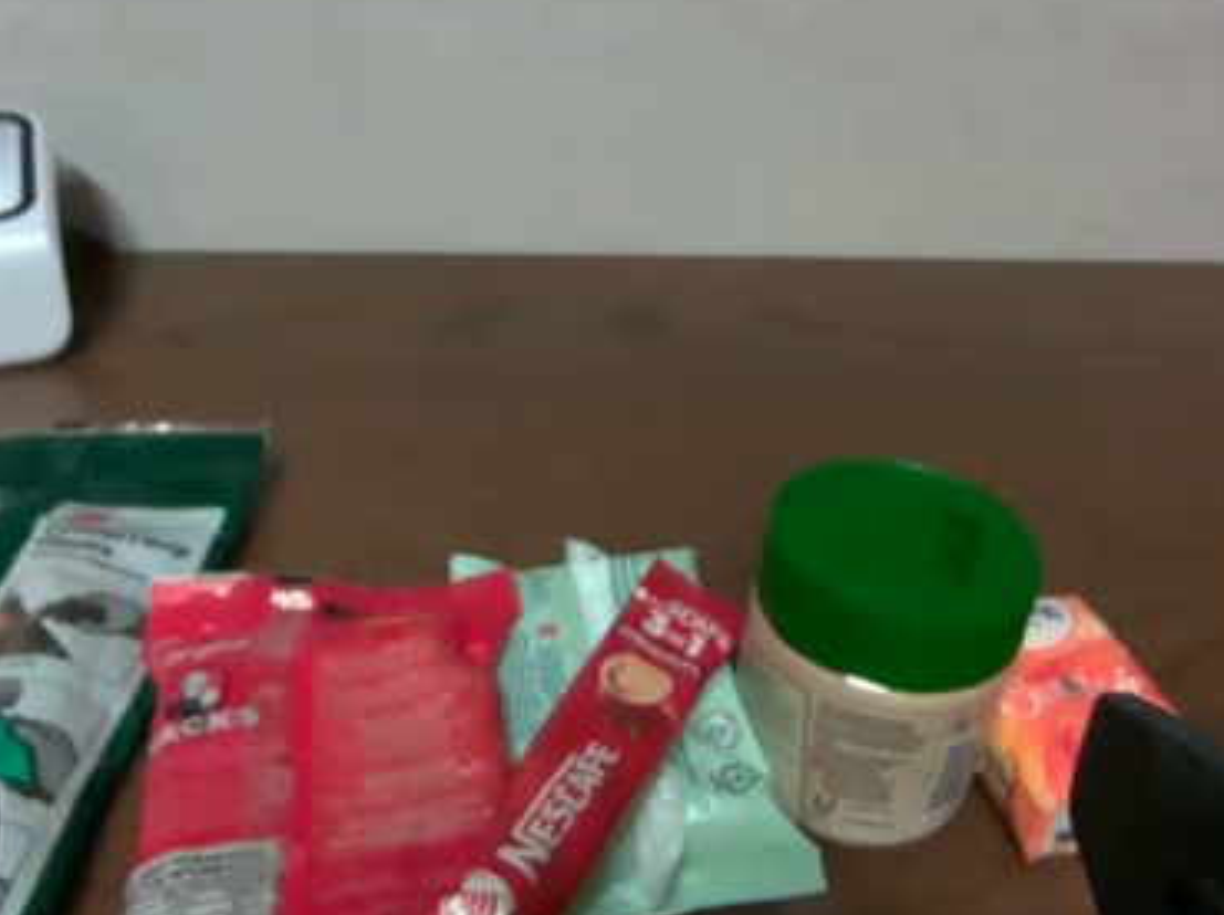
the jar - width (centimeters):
6.1
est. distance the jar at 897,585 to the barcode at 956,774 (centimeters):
6.3
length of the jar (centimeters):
9.9
